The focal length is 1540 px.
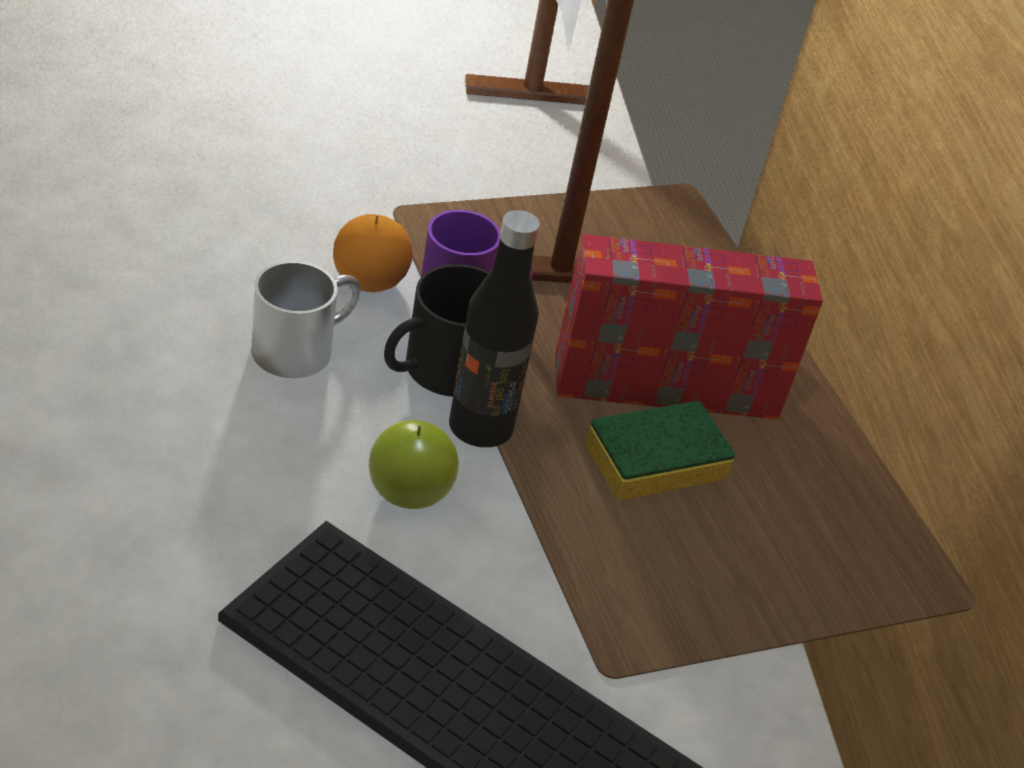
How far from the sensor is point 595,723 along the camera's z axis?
45.82 inches

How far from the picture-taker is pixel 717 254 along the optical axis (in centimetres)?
139.9

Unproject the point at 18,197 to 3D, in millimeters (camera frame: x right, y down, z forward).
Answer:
(-495, -187, 1546)

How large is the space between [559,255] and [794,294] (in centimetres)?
27.9

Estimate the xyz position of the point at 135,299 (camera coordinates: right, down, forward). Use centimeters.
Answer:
(-35.7, -8.0, 146.1)

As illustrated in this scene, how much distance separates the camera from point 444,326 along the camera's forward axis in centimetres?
137.2

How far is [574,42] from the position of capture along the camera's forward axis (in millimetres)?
1945

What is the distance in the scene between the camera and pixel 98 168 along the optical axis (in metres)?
1.602

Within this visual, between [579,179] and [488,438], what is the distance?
28.6 centimetres

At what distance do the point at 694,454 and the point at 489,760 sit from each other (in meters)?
0.368

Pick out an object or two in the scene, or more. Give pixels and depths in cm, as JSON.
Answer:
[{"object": "bottle", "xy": [497, 340], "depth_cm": 129.8}, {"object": "box", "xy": [685, 326], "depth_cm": 139.1}]

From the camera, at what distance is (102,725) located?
1.117 m

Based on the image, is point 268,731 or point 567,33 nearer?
point 268,731

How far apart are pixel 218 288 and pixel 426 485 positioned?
35.0cm

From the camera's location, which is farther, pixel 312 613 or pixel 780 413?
pixel 780 413

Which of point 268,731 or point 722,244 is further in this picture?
point 722,244

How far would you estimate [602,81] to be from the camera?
4.656ft

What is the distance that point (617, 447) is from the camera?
136.2 cm
